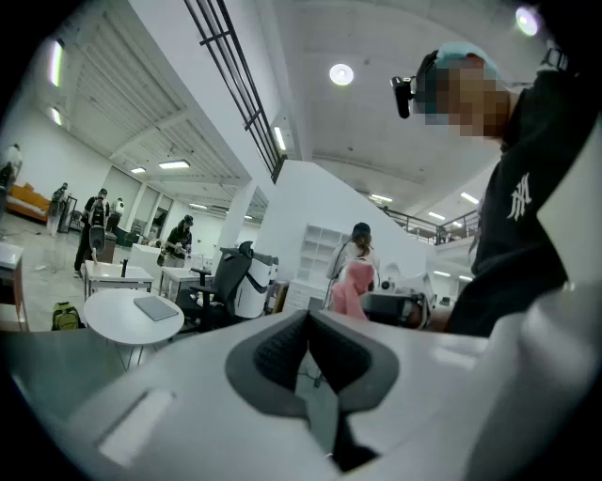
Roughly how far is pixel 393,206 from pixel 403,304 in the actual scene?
Approximately 6.43 m
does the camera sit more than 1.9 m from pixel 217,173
Yes
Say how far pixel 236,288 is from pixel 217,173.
Approximately 3.24 m
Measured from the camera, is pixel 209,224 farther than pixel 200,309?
Yes
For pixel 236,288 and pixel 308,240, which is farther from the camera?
Pixel 308,240
